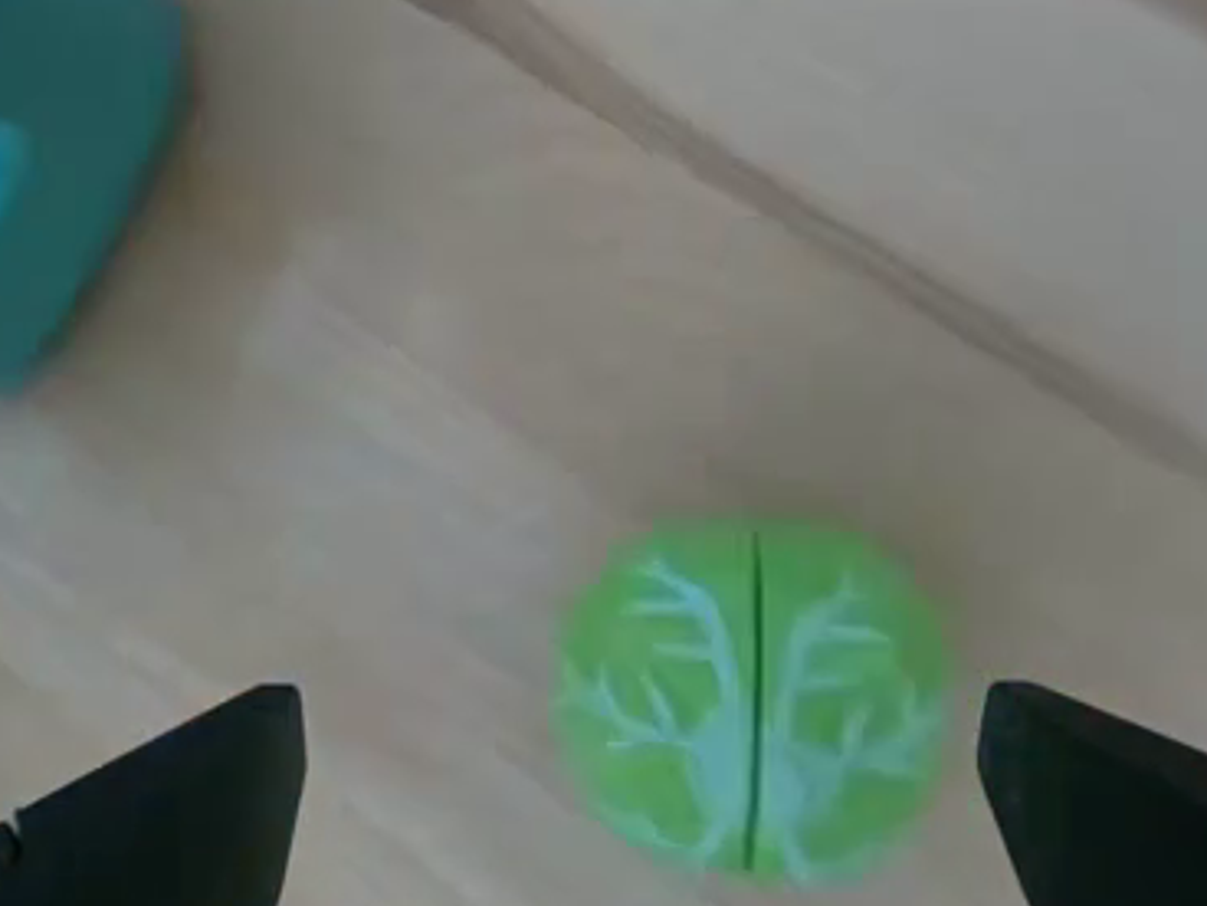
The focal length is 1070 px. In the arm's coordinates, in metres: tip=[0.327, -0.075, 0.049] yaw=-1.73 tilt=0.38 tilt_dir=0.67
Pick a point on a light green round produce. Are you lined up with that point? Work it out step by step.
Light green round produce: pixel (756, 658)
Where the gripper would land: (672, 716)
Gap right in the image ≈ 0.009 m
Gap up in the image ≈ 0.008 m
Image right, in the arm's axes = (cos(yaw), sin(yaw)) = (cos(-1.73), sin(-1.73)) = (-0.159, -0.987)
Image up, in the arm's axes = (-sin(yaw), cos(yaw)) = (0.987, -0.159)
Move = gap right · image right + gap up · image up = 0.009 · (-0.159, -0.987) + 0.008 · (0.987, -0.159) = (0.006, -0.010) m
Target = tip + move = (0.327, -0.075) + (0.006, -0.010) = (0.333, -0.085) m
Distance to move = √(0.006² + (-0.010)²) = 0.012 m
Lined up (within 0.02 m)? 0.012 < 0.02, so yes
